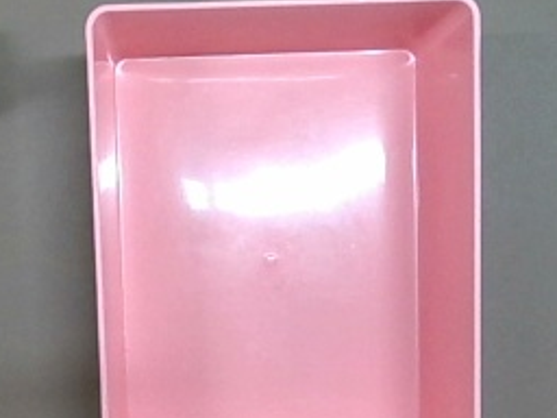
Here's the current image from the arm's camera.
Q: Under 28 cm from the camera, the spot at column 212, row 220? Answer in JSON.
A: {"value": false}
